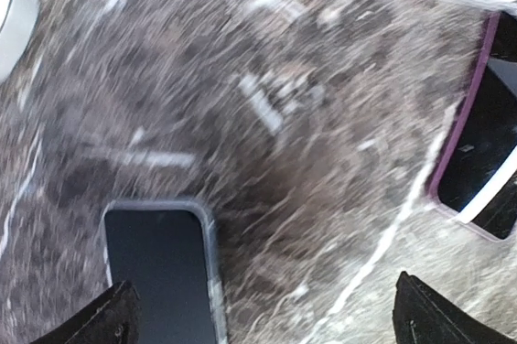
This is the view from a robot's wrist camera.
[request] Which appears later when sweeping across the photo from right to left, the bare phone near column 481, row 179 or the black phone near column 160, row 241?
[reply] the black phone
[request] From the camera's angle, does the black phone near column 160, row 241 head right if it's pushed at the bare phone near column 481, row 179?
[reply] yes
